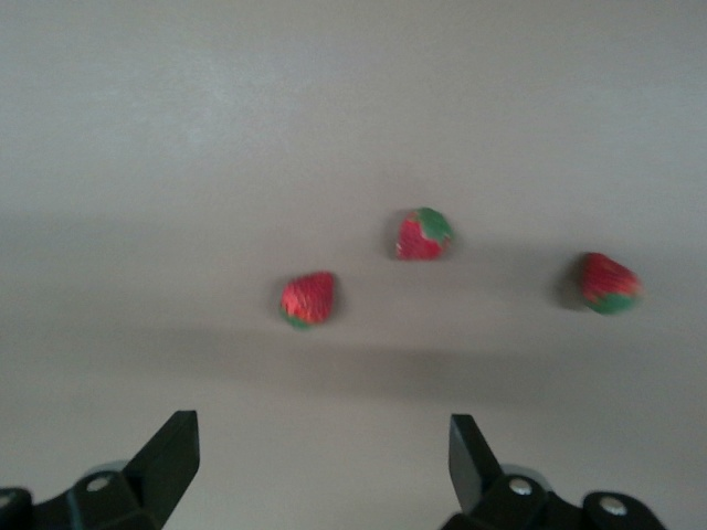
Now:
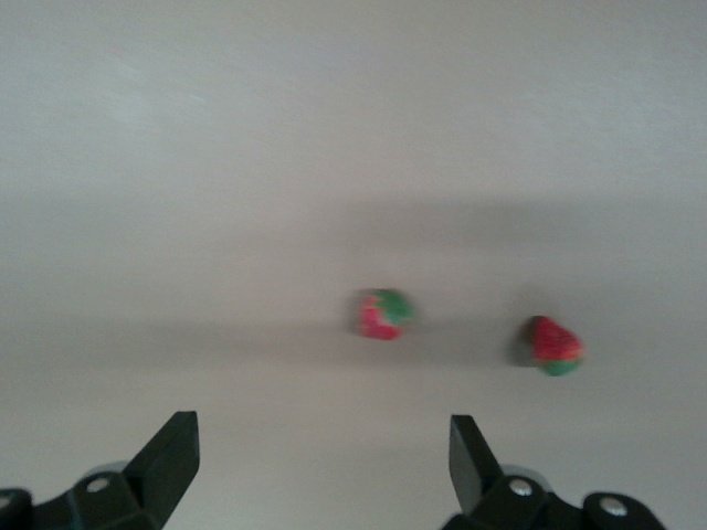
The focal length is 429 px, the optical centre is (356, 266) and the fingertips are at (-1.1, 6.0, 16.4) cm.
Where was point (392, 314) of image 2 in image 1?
[434, 227]
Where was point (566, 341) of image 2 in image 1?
[621, 275]
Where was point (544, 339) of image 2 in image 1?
[596, 273]
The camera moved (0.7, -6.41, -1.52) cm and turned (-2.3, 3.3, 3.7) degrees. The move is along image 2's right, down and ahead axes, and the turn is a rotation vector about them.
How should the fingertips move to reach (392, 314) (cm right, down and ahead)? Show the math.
In image 1: (434, 227)
Lens distortion: small
Corrected for the turn = (434, 227) rotated by (2.3, -3.3, -3.7) degrees = (406, 206)
Disparity in y = 206 − 314 = -108 px
Pixels from centre = 206 − 266 = -60 px
Depth = (focal length × move down − pixels from centre × move ahead) / disparity = (429 × (-6.41) − (-60) × (-1.52)) / (-108) = (-2749.89 − 91.2) / (-108) = -2841.09 / (-108) = 26.3 cm
Right of the camera = (x − centre x) × depth / focal length = (392 − 356) × 26.3 / 429 = 2.2 cm
Down from the camera = (y − centre y) × depth / focal length = (314 − 266) × 26.3 / 429 = 2.9 cm
From the fingertips = (right, down, depth) − fingertips = (2.2, 2.9, 26.3) − (-1.1, 6.0, 16.4) = (3.3, -3.1, 9.9) cm
Between the fingers? no
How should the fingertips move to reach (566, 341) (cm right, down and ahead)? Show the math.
In image 1: (621, 275)
Lens distortion: small
Corrected for the turn = (621, 275) rotated by (2.3, -3.3, -3.7) degrees = (588, 242)
Disparity in y = 242 − 341 = -99 px
Pixels from centre = 242 − 266 = -24 px
Depth = (focal length × move down − pixels from centre × move ahead) / disparity = (429 × (-6.41) − (-24) × (-1.52)) / (-99) = (-2749.89 − 36.48) / (-99) = -2786.37 / (-99) = 28.1 cm
Right of the camera = (x − centre x) × depth / focal length = (566 − 356) × 28.1 / 429 = 13.8 cm
Down from the camera = (y − centre y) × depth / focal length = (341 − 266) × 28.1 / 429 = 4.9 cm
From the fingertips = (right, down, depth) − fingertips = (13.8, 4.9, 28.1) − (-1.1, 6.0, 16.4) = (14.9, -1.1, 11.7) cm
Between the fingers? no
